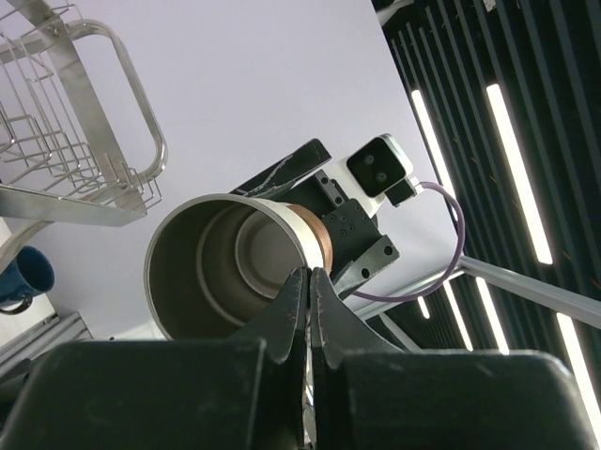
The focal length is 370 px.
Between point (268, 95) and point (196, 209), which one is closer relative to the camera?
point (196, 209)

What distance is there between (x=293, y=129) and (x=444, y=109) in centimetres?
220.8

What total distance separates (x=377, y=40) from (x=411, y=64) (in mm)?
2281

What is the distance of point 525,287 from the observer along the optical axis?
0.699 m

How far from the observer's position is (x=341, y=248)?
0.971 ft

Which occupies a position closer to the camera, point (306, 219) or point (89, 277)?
point (306, 219)

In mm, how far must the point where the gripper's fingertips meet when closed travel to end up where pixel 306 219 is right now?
49

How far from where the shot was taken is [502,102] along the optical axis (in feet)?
6.719

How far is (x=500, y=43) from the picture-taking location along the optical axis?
77.16 inches

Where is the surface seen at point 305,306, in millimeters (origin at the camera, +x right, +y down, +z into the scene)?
(0, 22, 100)

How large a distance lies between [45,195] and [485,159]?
8.832 feet

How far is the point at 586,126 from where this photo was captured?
168.7cm

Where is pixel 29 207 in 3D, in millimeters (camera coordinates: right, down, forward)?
(-179, -12, 235)

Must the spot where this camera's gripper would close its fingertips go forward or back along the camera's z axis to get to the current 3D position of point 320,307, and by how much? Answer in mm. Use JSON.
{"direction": "back", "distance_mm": 53}

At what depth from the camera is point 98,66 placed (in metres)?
0.784

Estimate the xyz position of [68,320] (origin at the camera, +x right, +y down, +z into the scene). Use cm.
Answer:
(-52.4, 20.9, 80.2)

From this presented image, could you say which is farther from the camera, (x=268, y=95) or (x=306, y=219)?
(x=268, y=95)

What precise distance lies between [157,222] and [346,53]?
0.591m

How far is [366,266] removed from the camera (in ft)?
0.893

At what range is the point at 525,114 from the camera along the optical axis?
78.68 inches

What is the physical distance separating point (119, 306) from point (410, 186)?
787mm

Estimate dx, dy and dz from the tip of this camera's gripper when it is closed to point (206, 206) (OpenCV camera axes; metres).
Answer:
(-0.047, -0.028, 0.021)

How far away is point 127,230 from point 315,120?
0.504 meters

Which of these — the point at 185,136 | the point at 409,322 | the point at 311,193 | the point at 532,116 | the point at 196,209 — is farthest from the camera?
the point at 409,322

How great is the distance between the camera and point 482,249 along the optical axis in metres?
2.896

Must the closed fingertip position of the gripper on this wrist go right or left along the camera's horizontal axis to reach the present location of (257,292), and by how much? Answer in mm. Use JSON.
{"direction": "left", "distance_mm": 29}

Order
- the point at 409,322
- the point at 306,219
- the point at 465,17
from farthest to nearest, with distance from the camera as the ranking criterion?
the point at 409,322 > the point at 465,17 > the point at 306,219
